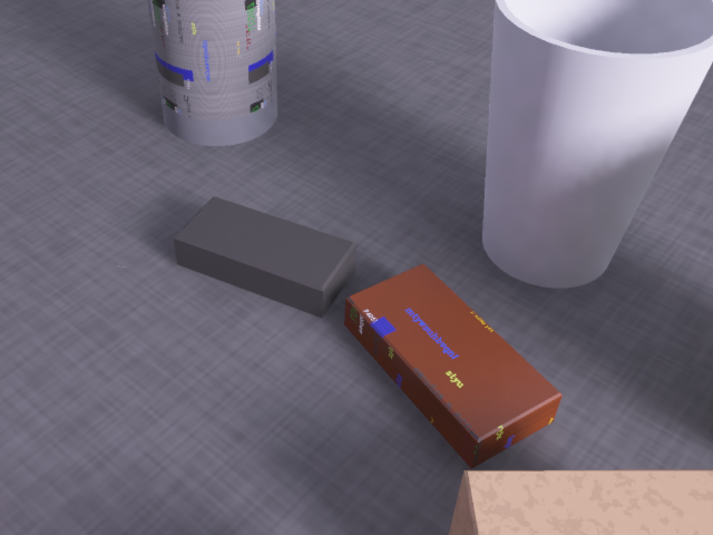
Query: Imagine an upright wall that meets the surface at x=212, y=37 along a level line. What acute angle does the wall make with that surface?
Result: 0°
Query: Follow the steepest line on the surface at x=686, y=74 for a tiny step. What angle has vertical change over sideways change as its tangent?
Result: 84°
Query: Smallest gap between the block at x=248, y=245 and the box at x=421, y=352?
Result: 0.3 inches
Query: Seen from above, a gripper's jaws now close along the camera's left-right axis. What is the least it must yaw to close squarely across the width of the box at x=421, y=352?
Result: 36°
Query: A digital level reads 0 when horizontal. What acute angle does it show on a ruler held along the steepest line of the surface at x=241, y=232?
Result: 0°
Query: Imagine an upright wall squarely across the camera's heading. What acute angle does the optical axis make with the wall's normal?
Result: 43°
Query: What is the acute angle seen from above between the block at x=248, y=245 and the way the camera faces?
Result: 68°
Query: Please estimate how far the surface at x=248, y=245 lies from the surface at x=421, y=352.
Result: 3.3 inches
